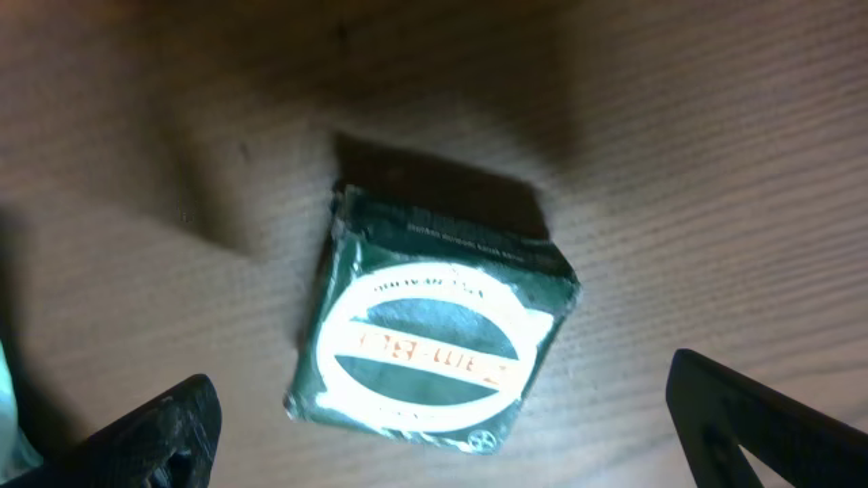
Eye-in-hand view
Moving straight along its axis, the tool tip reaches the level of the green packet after 1.7 cm.
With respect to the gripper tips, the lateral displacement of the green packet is 0.5 cm right.
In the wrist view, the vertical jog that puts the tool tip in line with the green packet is 1.8 cm up.
